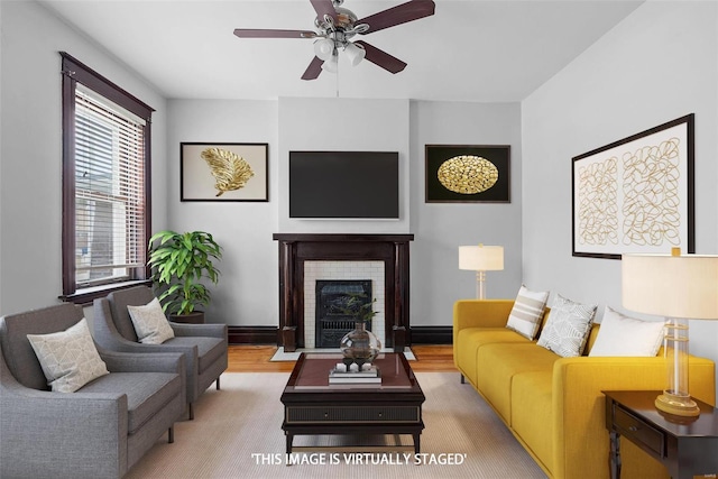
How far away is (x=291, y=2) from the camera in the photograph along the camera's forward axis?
3.02 m

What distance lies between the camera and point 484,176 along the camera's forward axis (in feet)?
17.3

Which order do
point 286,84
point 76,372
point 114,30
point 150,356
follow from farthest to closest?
point 286,84 → point 114,30 → point 150,356 → point 76,372

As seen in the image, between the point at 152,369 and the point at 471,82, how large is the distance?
157 inches

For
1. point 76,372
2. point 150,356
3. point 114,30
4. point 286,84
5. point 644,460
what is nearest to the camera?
point 644,460

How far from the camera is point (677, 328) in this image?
1.79 m

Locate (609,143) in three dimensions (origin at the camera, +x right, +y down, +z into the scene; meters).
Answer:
(1.99, -0.77, 3.44)

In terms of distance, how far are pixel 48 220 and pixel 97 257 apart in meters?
0.82

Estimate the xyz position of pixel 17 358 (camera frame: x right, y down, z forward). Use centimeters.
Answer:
(-173, 60, 220)

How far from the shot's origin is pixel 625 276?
188 cm

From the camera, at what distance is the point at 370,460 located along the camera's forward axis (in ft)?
8.20

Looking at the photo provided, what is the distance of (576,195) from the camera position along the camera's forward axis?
13.0ft

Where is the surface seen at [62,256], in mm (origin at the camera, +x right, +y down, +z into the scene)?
(-2233, 127, 3258)

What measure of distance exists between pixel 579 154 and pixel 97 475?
416cm

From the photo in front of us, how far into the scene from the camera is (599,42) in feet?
11.8

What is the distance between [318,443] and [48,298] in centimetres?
220

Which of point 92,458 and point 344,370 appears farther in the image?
point 344,370

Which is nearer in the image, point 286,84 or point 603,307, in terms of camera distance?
point 603,307

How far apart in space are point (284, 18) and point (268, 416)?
2.94 metres

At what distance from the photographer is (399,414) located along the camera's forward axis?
2.46 metres

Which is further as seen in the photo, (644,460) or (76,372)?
(76,372)

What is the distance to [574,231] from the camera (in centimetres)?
396

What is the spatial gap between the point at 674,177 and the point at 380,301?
3.12 metres
